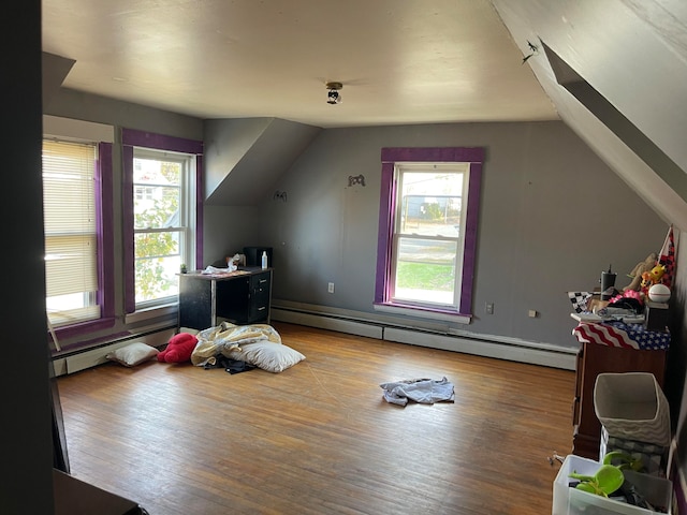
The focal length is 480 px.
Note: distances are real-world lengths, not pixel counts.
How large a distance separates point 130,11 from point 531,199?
12.4ft

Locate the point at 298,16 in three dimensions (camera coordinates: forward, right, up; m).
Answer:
(2.04, -0.19, 1.02)

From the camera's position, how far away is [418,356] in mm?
4816

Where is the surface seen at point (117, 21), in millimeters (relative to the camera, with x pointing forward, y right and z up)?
(2217, -1034, 1078)

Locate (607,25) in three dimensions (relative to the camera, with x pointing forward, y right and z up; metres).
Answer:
(1.03, 0.56, 0.49)

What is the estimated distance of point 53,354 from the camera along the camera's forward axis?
151 inches

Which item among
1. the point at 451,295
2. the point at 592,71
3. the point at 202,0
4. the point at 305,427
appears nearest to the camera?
the point at 592,71

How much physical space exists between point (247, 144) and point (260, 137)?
16cm

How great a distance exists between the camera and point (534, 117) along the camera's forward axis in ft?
14.3

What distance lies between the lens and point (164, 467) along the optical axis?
2.72 metres

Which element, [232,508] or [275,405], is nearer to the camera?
[232,508]

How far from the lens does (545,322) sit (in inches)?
185

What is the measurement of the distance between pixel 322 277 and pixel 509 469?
3.37 metres

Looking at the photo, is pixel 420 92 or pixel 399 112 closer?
pixel 420 92

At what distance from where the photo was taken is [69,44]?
2.62 meters

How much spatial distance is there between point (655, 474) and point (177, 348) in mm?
3677

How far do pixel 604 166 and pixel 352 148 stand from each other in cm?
253

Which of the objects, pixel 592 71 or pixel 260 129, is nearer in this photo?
pixel 592 71

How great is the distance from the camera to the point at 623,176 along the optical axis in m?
3.75

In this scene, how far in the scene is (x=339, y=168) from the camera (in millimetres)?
5559

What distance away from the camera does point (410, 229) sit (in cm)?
531

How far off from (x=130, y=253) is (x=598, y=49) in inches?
166

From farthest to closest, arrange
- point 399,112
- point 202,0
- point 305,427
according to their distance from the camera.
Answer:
point 399,112 → point 305,427 → point 202,0
